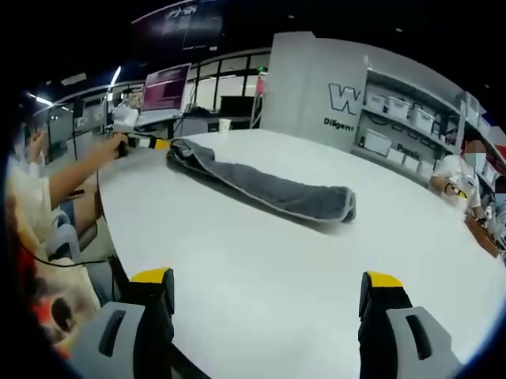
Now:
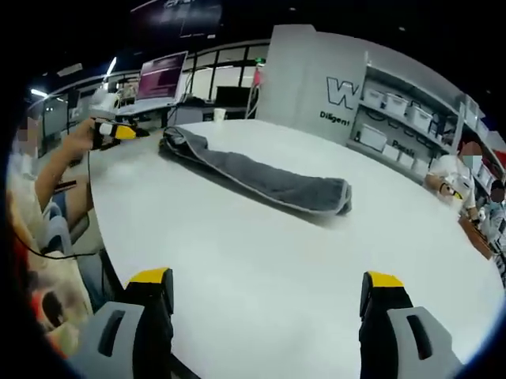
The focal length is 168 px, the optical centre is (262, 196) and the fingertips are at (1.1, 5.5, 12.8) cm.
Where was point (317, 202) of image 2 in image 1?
[322, 211]
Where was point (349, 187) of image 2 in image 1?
[353, 195]
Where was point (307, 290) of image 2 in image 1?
[311, 294]
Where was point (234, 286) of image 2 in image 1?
[239, 291]
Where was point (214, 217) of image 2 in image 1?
[222, 226]
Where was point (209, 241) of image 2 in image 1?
[216, 249]
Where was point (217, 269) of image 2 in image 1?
[222, 275]
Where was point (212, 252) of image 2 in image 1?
[219, 259]
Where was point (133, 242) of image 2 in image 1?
[142, 249]
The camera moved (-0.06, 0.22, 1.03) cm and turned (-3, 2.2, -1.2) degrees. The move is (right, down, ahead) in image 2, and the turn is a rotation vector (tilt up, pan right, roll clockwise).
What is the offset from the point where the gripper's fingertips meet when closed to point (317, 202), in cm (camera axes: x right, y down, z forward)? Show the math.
Match in image 1: (322, 211)
Lens distortion: small
Without the rotation = (322, 211) rotated by (3, -2.2, 1.2) degrees = (314, 203)
Shift in x = 314 - 317 = -3 px, too small to triangulate
Depth: about 26.9 cm
Right of the camera: about 9.2 cm
Down from the camera: about 1.0 cm
Offset = (right, down, depth) - fingertips = (9.2, 1.0, 26.9) - (1.1, 5.5, 12.8) = (8.1, -4.5, 14.1) cm
Between the fingers? no
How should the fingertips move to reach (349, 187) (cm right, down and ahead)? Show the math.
Match in image 1: (353, 195)
Lens distortion: small
Without the rotation = (353, 195) rotated by (3, -2.2, 1.2) degrees = (345, 188)
Shift in x = 345 - 349 = -4 px, too small to triangulate
Depth: about 28.1 cm
Right of the camera: about 16.3 cm
Down from the camera: about -1.7 cm
Offset = (right, down, depth) - fingertips = (16.3, -1.7, 28.1) - (1.1, 5.5, 12.8) = (15.2, -7.2, 15.3) cm
Between the fingers? no
